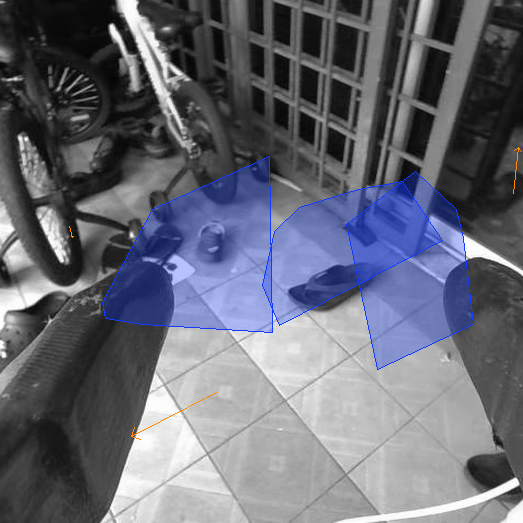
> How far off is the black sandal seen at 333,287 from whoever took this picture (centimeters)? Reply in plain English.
The black sandal seen at 333,287 has a depth from the camera of 118.4 cm.
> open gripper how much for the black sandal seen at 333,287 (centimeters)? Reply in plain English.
The true width of the black sandal seen at 333,287 is 9.9 cm.
